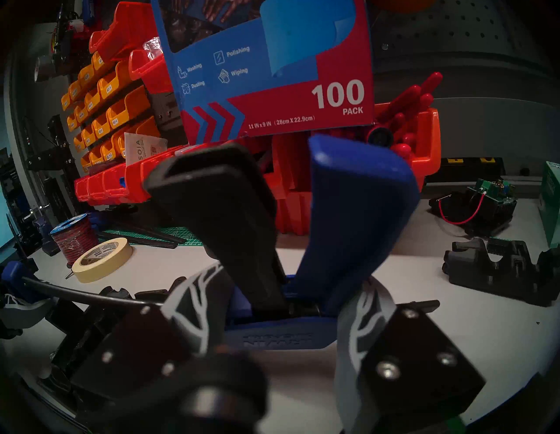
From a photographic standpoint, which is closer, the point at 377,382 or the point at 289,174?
the point at 377,382

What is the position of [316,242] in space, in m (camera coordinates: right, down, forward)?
(0.015, 0.010, 0.076)

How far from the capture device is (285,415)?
0.392ft

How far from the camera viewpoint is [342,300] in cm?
9.1

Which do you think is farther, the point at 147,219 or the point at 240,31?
the point at 147,219

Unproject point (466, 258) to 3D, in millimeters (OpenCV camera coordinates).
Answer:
(168, 38, 163)

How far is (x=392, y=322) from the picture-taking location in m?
0.069

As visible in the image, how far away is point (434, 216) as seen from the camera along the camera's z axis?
0.280 metres

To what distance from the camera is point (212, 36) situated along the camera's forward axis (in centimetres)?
15.2

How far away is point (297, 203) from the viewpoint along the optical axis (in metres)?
0.285

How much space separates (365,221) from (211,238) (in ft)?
0.164

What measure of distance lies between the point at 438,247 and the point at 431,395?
23.7 centimetres

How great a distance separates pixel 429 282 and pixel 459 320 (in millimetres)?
48

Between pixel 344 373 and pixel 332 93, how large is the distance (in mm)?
165

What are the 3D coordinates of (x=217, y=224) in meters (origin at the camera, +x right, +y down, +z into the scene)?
(-0.019, 0.003, 0.066)

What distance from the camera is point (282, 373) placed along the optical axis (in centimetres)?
14.7

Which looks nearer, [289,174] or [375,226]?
[375,226]

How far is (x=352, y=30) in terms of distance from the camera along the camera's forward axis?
121 millimetres

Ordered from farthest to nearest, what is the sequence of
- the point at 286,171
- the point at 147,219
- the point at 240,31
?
the point at 147,219 > the point at 286,171 > the point at 240,31

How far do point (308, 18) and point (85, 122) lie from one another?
2.464 ft

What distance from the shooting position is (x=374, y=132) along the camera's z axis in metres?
0.150

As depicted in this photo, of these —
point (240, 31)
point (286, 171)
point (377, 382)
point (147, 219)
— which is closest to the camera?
point (377, 382)

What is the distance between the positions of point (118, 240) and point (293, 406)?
0.434m
